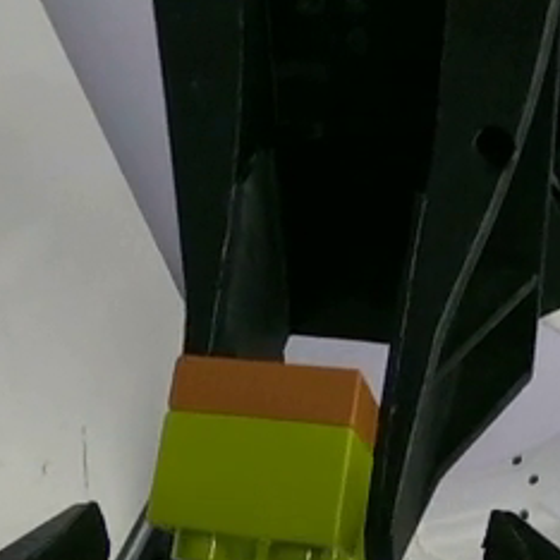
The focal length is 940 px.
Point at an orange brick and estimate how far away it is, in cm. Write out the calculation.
Position in the image: (221, 386)
Edge pixels: (176, 374), (376, 410)
Span in the image = √((376 - 176)² + (410 - 374)²) = 203 px
Real span ≈ 3.5 cm
Distance from the camera = focal length × real span / span in the image = 940 × 3.5 / 203 = 16.2 cm
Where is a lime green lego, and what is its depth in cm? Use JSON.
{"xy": [264, 498], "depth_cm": 15.2}
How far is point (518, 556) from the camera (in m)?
0.124
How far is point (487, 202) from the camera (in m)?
0.173
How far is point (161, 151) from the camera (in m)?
0.795
